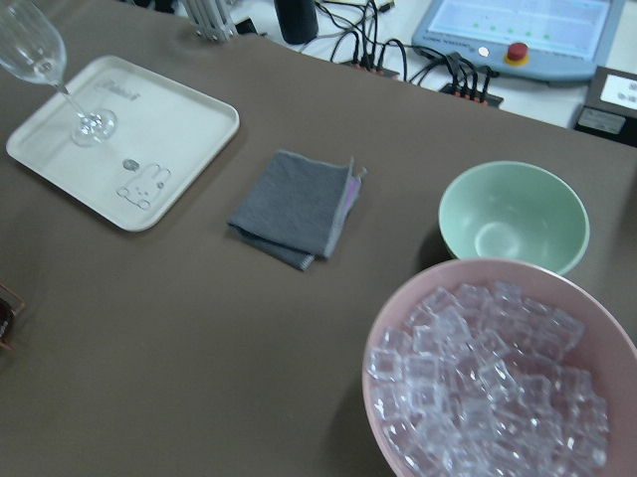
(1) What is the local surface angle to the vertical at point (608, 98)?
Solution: approximately 89°
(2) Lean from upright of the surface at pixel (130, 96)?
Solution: approximately 89°
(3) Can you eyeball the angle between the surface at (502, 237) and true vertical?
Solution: approximately 87°
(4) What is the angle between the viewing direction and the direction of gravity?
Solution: approximately 30°
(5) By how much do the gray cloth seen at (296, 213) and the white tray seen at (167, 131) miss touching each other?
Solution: approximately 7.9 cm
